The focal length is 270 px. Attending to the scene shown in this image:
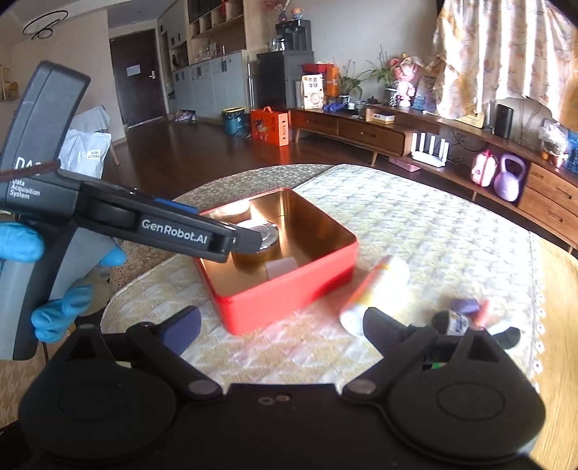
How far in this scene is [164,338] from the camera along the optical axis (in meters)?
0.090

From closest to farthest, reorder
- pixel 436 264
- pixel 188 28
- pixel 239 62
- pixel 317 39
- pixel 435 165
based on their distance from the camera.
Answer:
pixel 436 264
pixel 435 165
pixel 317 39
pixel 239 62
pixel 188 28

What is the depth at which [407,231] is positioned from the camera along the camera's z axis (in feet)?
1.404

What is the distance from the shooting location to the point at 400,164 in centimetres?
182.6

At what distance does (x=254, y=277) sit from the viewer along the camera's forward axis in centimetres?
36.1

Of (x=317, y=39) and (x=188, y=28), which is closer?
(x=317, y=39)

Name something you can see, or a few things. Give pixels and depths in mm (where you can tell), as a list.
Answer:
- small dark bottle (455, 322): 258 mm
- round silver lid (266, 235)
- pale pink square block (282, 269)
- red tin box (289, 300): 297 mm

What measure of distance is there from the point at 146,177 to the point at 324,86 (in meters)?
1.774

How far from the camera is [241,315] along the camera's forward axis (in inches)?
10.65

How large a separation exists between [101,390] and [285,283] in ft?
0.770

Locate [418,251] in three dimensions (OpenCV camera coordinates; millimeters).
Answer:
(211, 7, 385)

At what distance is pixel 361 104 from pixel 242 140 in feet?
4.287

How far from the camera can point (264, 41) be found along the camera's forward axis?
90.84 inches

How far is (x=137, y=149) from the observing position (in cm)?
293.7

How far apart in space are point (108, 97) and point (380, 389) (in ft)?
14.827

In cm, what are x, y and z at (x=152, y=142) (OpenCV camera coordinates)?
(-173.3, -138.3, 307.7)

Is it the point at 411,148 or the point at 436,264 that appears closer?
the point at 436,264

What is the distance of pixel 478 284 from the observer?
318 millimetres
